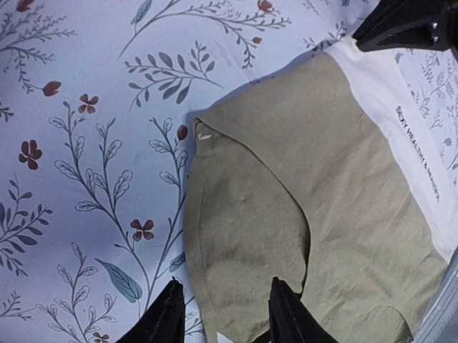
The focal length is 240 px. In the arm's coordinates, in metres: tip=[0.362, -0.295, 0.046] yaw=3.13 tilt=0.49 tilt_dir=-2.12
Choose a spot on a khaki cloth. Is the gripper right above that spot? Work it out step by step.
Khaki cloth: pixel (298, 189)
Going straight down, the gripper lands at: (209, 256)
Offset right in the image ≈ 0.057 m
Offset up in the image ≈ 0.038 m
Image right, in the arm's axes = (cos(yaw), sin(yaw)) = (cos(3.13), sin(3.13)) = (-1.000, 0.012)
Image up, in the arm's axes = (-sin(yaw), cos(yaw)) = (-0.012, -1.000)
Move = offset right × image right + offset up × image up = 0.057 × (-1.000, 0.012) + 0.038 × (-0.012, -1.000) = (-0.057, -0.037) m
New position = tip + move = (0.362, -0.295) + (-0.057, -0.037) = (0.305, -0.332) m
Length of the move = √((-0.057)² + (-0.037)²) = 0.068 m
Lined up (within 0.02 m)? 0.068 ≥ 0.02, so no
